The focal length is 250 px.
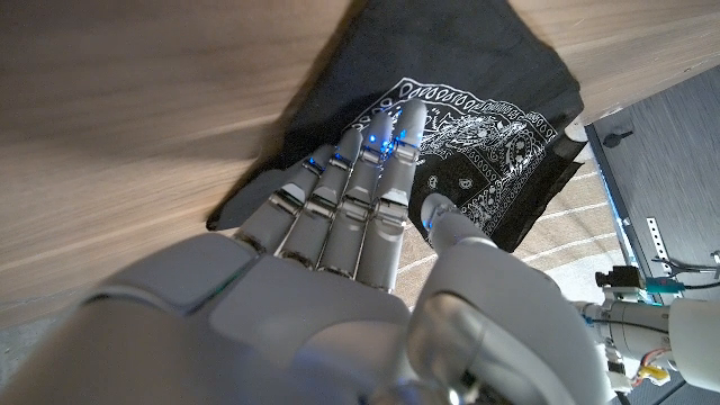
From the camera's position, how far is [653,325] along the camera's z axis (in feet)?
0.909

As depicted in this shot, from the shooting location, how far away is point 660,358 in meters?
0.268
